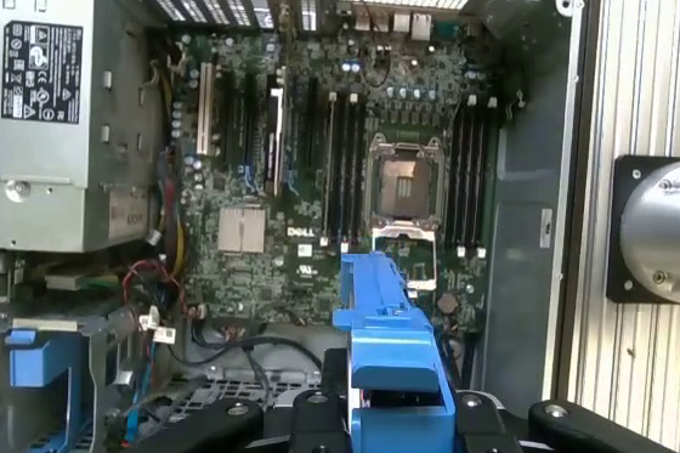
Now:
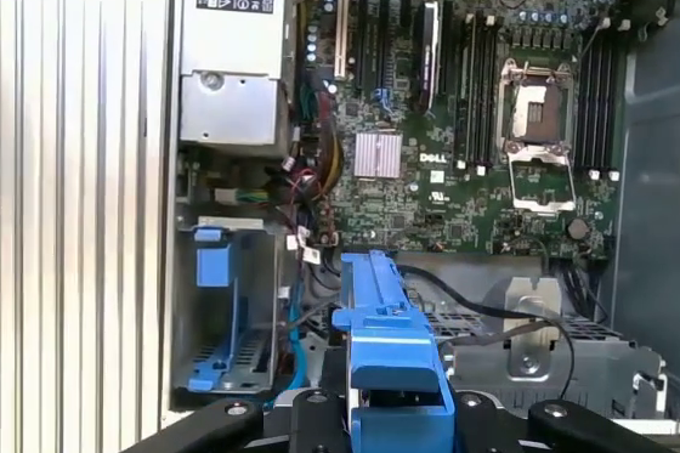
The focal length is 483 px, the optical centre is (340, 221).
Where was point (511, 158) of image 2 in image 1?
[376, 234]
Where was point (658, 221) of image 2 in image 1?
[512, 306]
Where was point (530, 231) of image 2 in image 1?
hidden
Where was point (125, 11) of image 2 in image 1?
out of view
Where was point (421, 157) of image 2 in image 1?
[289, 231]
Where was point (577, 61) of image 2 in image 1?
[448, 135]
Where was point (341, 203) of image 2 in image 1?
[209, 275]
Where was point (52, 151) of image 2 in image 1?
out of view
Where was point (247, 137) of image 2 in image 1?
[55, 245]
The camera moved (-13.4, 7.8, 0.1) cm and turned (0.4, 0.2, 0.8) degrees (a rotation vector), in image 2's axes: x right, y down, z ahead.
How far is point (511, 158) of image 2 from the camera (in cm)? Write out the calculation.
Match in image 1: (376, 234)
Lens distortion: small
Corrected for the turn = (376, 234) rotated by (-0.4, -0.2, -0.8) degrees = (375, 237)
Disparity in x = 375 - 511 = -136 px
Pixels from centre = 375 - 340 = 35 px
Depth = (focal length * move right - pixels from centre * move ahead) / disparity = (483 * (-13.4) - 35 * 0.1) / (-136) = (-6472.2 - 3.5) / (-136) = -6475.7 / (-136) = 47.6 cm
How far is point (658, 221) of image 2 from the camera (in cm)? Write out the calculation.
Match in image 1: (512, 306)
Lens distortion: small
Corrected for the turn = (512, 306) rotated by (-0.4, -0.2, -0.8) degrees = (512, 307)
Disparity in x = 512 - 658 = -146 px
Pixels from centre = 512 - 340 = 172 px
Depth = (focal length * move right - pixels from centre * move ahead) / disparity = (483 * (-13.4) - 172 * 0.1) / (-146) = (-6472.2 - 17.2) / (-146) = -6489.4 / (-146) = 44.4 cm
